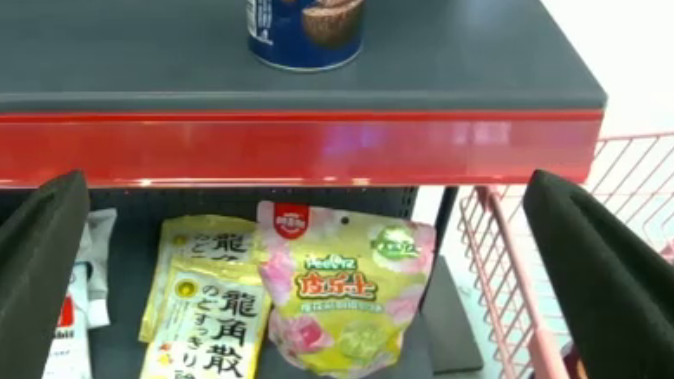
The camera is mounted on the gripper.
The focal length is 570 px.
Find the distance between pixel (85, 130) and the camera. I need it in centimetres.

Approx. 28.1 centimetres.

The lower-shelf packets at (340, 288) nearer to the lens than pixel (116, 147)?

Nope.

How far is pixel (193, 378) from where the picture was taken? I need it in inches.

Approx. 23.1 inches.

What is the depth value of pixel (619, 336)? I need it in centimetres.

Approx. 9.5 centimetres.

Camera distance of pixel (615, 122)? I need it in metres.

Approx. 1.922 metres.

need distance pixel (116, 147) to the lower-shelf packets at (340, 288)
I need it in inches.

Approx. 12.6 inches.

